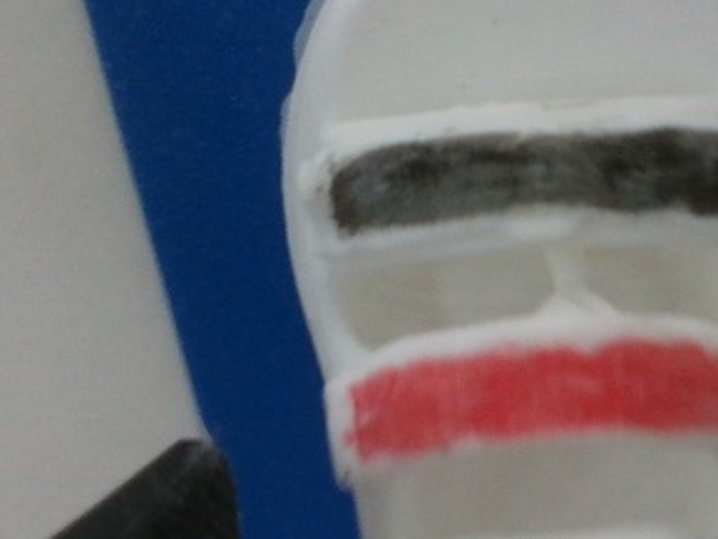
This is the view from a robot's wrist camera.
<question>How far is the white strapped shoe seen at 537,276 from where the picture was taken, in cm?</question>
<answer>11.5</answer>
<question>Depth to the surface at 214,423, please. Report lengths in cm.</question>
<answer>18.3</answer>
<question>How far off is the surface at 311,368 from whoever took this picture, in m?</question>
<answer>0.178</answer>
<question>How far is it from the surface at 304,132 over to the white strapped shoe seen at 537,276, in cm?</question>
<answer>3.0</answer>
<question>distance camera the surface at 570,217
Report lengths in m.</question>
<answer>0.113</answer>
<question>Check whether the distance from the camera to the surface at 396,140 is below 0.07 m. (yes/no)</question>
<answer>no</answer>
